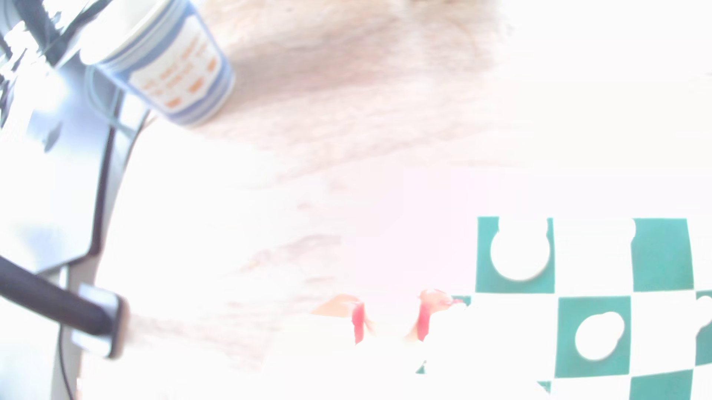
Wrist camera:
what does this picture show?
a washed-out view of a table with a green and white checkered board holding white pieces, a patterned cup, and some metallic equipment off to the left.
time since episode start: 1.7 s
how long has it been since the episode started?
1.7 s
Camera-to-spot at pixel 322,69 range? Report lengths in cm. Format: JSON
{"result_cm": 27.6}
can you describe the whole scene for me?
it's a very overexposed view looking down at a pale, wood-look table. a green and white checkered board with white pieces on it is at the lower right, and a blue and white cup with orange markings is at the upper left. there's some dark and silvery equipment along the left side, and two reddish tips show near the bottom.
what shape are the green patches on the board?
square
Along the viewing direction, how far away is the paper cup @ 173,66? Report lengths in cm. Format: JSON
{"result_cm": 23.5}
